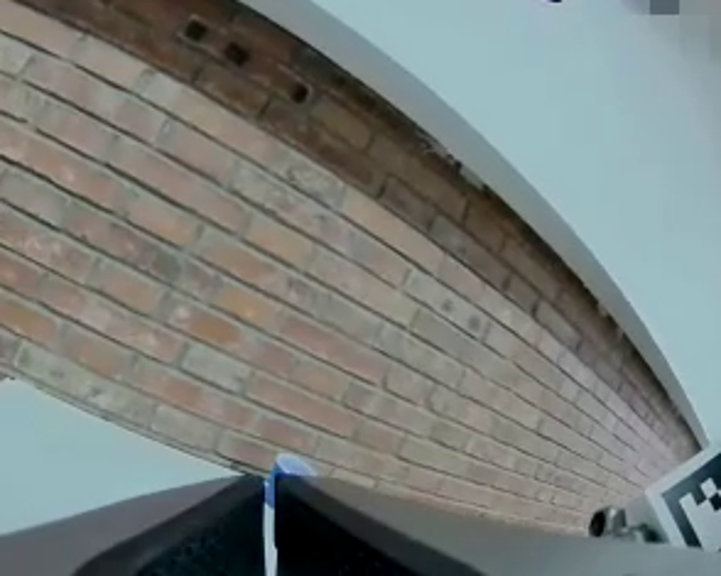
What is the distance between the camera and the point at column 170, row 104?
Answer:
That's 491 mm.
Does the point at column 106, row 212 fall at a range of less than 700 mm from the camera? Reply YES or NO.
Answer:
YES
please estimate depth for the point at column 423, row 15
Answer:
505 mm.
